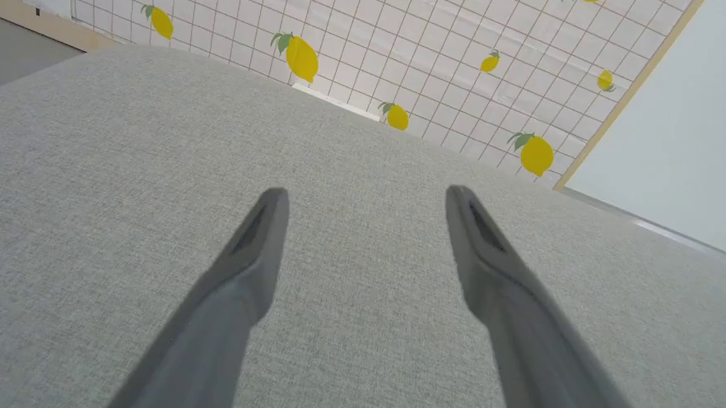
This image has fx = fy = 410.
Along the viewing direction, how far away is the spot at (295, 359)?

19.1 centimetres

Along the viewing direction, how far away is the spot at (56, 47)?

96.5 centimetres

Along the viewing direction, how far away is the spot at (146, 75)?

35.0 centimetres

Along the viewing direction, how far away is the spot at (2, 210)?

20.0 centimetres

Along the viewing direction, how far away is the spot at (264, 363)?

18.5 centimetres

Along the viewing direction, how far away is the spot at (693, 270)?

40.4 centimetres

